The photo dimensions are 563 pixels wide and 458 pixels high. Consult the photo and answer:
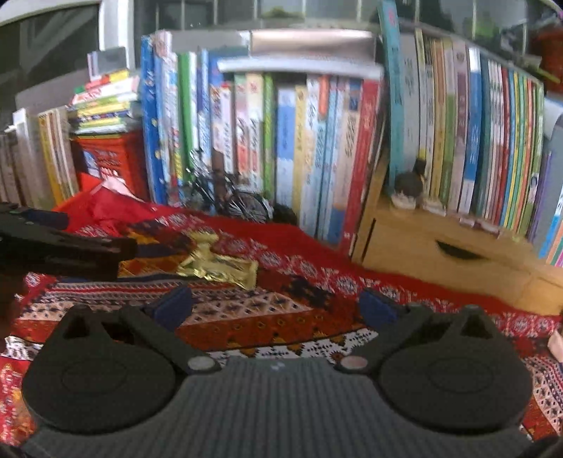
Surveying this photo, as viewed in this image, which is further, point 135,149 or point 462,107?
point 135,149

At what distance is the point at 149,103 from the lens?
33.4cm

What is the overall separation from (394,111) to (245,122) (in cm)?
19.4

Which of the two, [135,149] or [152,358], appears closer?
[152,358]

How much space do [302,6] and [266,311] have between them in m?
0.592

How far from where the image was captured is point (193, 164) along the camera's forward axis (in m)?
0.391

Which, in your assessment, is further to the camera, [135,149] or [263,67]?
[135,149]

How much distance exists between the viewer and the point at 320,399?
4.4cm

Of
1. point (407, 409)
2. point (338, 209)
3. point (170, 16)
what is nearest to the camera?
point (407, 409)

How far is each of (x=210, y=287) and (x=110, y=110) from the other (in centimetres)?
35.4

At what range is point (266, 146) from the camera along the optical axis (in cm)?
35.0

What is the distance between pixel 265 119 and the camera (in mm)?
328

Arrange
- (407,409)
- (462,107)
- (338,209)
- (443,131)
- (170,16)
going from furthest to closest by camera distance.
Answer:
(170,16) > (338,209) > (443,131) > (462,107) > (407,409)

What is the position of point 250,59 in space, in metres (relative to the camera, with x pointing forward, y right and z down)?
(0.277, -0.036, -0.205)

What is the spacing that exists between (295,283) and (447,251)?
0.190 metres

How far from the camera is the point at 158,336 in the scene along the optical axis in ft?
0.214

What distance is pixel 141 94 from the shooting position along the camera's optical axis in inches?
12.89

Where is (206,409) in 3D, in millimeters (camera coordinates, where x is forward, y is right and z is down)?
(41, -14, 36)

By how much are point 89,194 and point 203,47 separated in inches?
12.79

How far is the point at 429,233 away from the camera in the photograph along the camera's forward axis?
0.269 metres

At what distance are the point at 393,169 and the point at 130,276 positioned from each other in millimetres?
357

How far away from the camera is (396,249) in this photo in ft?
0.968

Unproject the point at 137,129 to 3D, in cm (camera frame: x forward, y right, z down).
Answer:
(36.6, -23.4, -15.7)
